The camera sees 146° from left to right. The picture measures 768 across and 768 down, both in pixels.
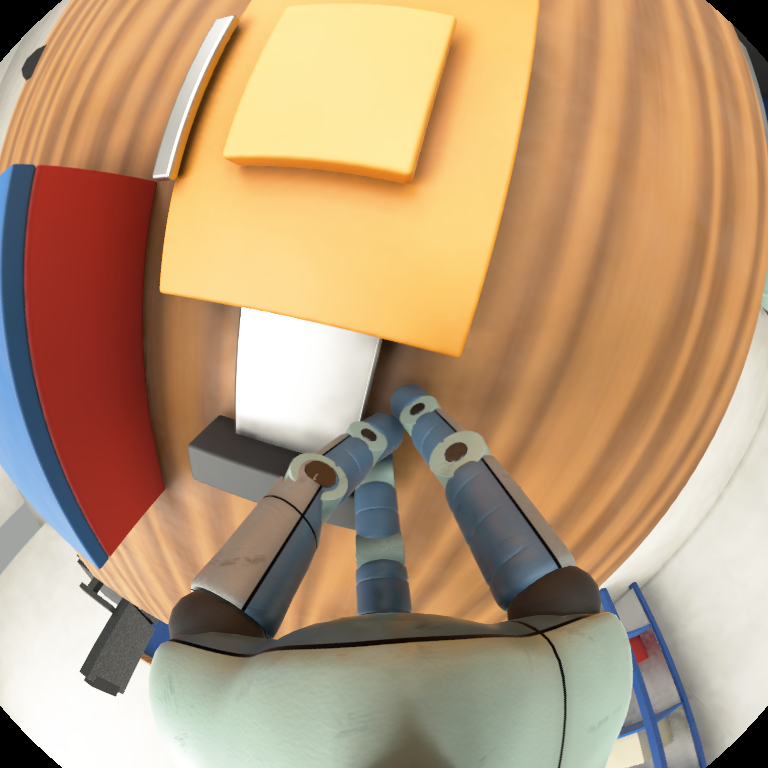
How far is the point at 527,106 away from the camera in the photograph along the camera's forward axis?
0.09 meters

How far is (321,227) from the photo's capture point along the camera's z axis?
8.4cm

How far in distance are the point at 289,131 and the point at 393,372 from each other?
10.9 centimetres

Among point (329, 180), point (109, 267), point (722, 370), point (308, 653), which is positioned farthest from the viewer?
point (722, 370)

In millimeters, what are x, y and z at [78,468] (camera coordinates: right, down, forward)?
(-162, 45, 97)

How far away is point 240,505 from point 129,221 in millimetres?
193

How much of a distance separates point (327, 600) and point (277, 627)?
246 millimetres

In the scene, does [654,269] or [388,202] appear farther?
[654,269]

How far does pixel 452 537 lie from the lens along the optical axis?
7.25 inches

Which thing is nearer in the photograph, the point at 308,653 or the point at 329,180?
the point at 308,653

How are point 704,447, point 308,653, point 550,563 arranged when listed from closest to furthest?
1. point 308,653
2. point 550,563
3. point 704,447

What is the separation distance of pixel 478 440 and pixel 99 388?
18.2 cm

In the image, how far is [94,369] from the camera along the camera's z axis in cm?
10.5

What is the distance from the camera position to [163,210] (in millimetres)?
114

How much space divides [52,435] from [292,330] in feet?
0.44

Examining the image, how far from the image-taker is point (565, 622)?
1.17 inches

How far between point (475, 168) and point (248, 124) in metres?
0.07

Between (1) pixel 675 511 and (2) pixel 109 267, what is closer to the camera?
(2) pixel 109 267

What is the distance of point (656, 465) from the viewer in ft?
0.52

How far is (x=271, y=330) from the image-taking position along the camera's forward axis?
0.408ft

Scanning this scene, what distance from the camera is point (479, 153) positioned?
2.82 inches

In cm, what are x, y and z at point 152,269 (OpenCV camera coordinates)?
(-13.1, -6.5, 12.7)

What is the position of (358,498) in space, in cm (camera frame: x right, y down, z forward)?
(-1.0, 4.6, 11.6)
